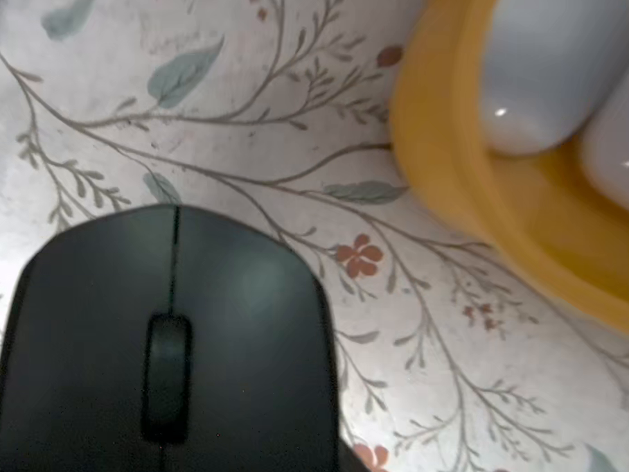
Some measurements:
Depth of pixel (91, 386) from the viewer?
67 mm
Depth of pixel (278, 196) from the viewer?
173 mm
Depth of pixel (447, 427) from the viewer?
200 mm
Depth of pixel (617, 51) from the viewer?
162 mm
